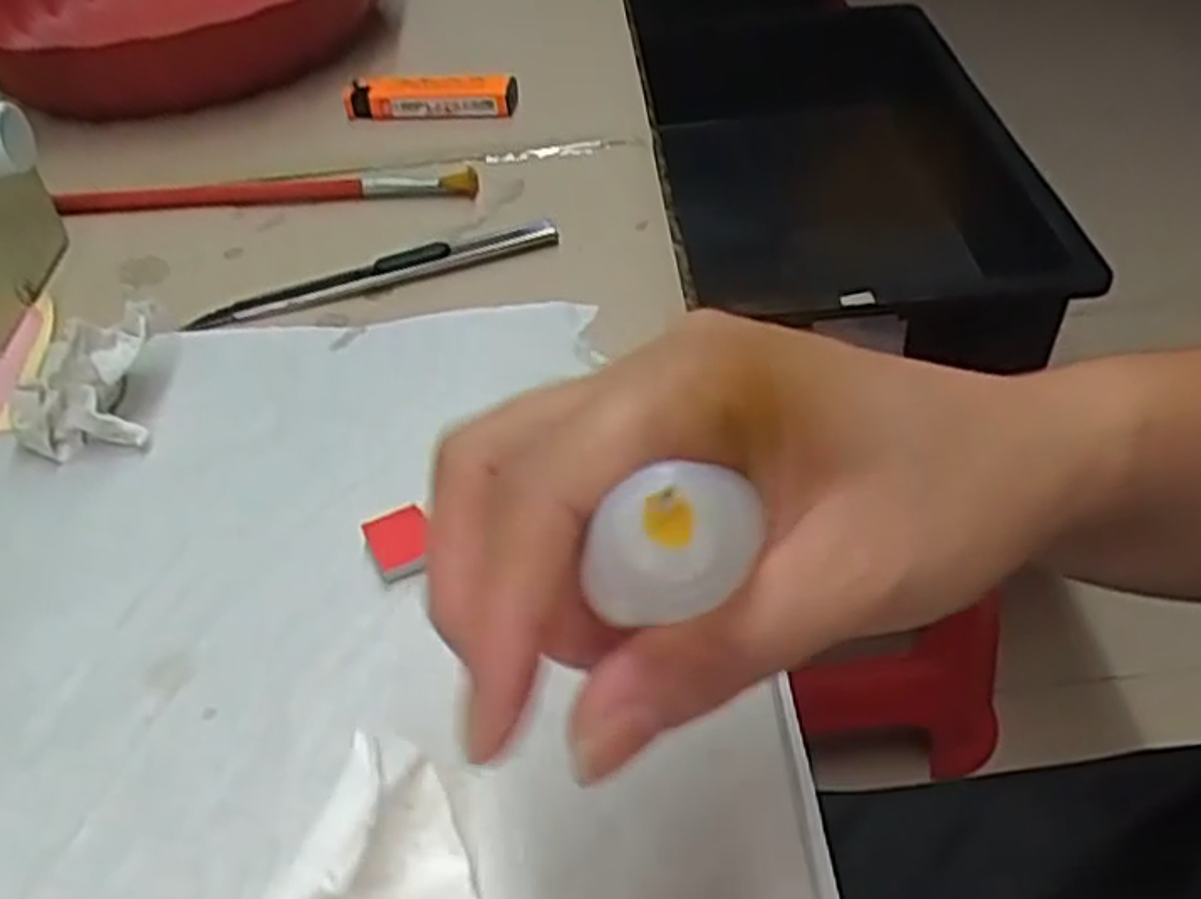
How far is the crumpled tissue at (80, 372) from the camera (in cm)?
35.4
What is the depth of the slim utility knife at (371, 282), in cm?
40.9
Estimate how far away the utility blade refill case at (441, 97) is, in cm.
51.1
